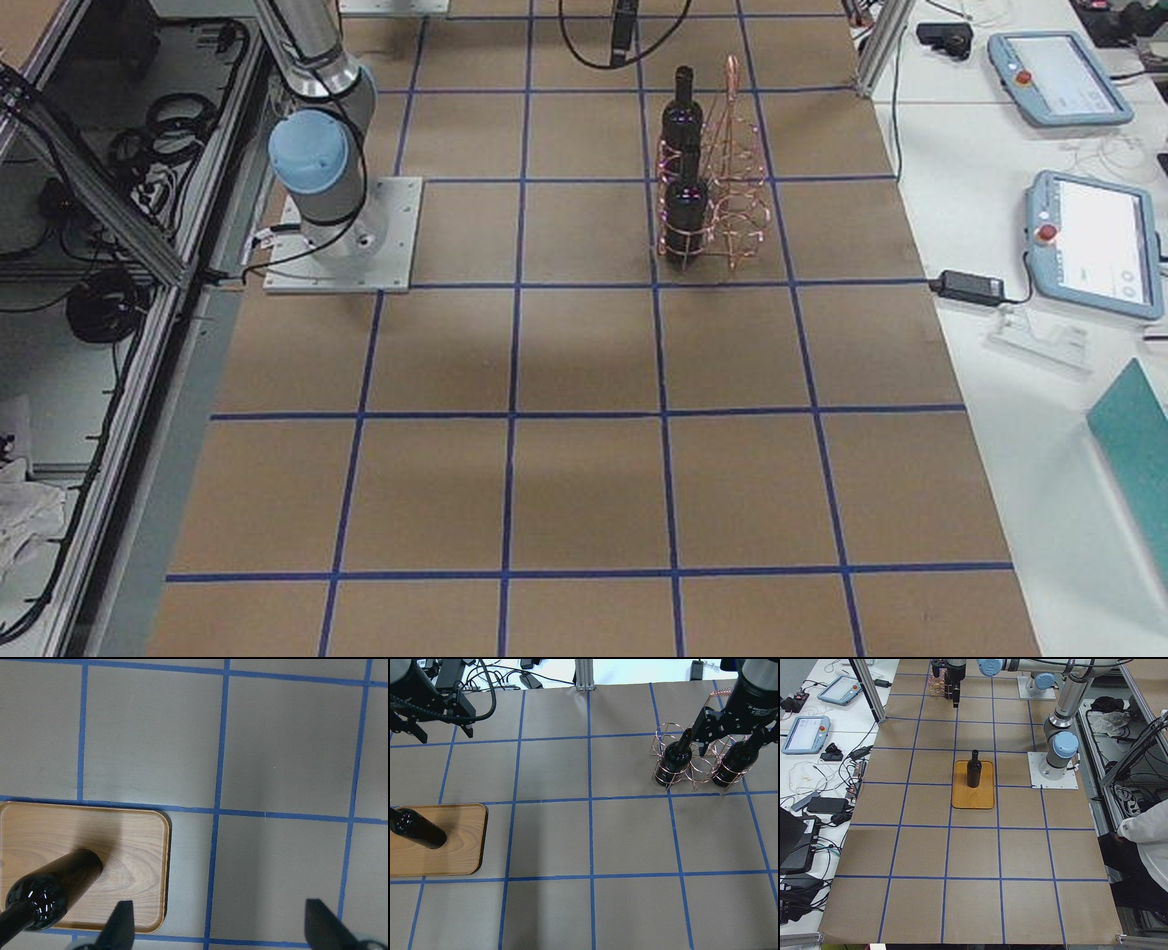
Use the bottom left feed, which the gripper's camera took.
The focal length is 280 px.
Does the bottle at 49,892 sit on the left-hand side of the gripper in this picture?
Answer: yes
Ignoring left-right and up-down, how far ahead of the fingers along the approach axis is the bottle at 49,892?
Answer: Looks like 17.6 centimetres.
